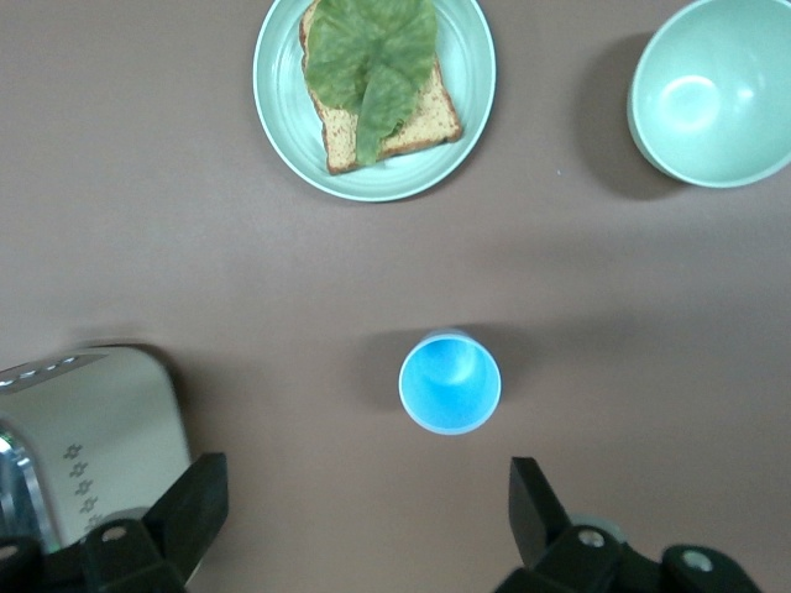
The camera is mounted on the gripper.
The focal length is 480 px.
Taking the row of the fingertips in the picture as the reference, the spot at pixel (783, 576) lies below it.
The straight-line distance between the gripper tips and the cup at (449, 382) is 286 mm.
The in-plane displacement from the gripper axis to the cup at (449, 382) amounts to 56 mm to the right and 37 mm down.
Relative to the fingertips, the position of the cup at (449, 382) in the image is higher.
